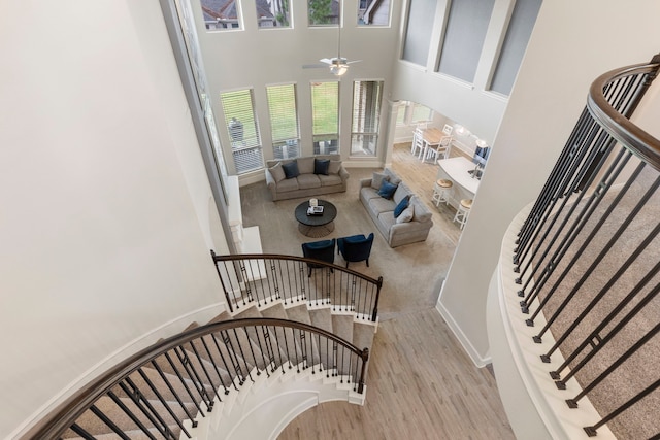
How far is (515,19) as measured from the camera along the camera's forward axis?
16.7 feet

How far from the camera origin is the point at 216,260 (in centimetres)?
386

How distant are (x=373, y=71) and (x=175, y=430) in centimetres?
846

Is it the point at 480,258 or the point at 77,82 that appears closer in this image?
the point at 77,82

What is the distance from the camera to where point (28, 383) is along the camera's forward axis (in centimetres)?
214

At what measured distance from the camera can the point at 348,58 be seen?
8.13 m

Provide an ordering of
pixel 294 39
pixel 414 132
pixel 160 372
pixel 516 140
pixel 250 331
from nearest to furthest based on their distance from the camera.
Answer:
pixel 160 372 → pixel 516 140 → pixel 250 331 → pixel 294 39 → pixel 414 132

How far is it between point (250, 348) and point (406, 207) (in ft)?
15.0

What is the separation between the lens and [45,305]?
2.18 metres

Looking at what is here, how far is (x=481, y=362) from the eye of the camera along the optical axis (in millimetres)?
4668

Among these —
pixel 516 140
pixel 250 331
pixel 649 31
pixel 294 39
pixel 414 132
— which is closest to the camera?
pixel 649 31

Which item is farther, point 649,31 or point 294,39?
point 294,39

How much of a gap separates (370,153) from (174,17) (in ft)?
23.6

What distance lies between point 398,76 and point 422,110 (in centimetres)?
356

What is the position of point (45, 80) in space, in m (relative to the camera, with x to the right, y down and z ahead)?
(-1.71, -0.84, 1.93)

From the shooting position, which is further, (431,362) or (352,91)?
(352,91)

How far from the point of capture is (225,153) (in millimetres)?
8258

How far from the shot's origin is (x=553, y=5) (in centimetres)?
275

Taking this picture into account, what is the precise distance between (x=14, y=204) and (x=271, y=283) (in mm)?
4308

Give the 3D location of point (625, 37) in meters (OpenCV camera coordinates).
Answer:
(2.21, -1.36, 2.39)

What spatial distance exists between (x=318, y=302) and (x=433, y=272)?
8.90ft

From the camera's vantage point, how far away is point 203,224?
3666 millimetres

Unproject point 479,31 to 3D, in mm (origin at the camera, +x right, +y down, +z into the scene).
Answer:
(2704, -3425, 5805)
